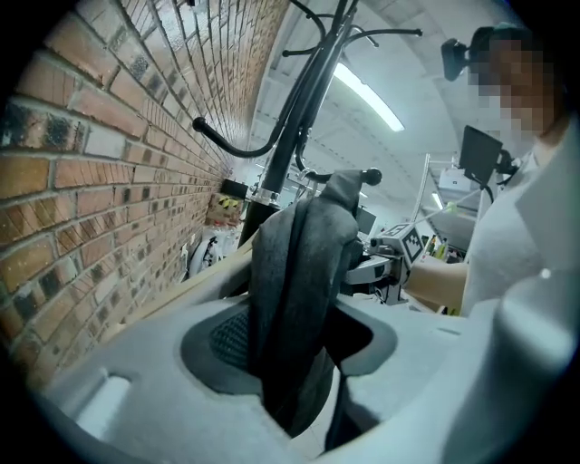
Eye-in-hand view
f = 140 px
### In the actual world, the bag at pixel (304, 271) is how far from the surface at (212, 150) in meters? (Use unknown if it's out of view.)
Around 1.22 m

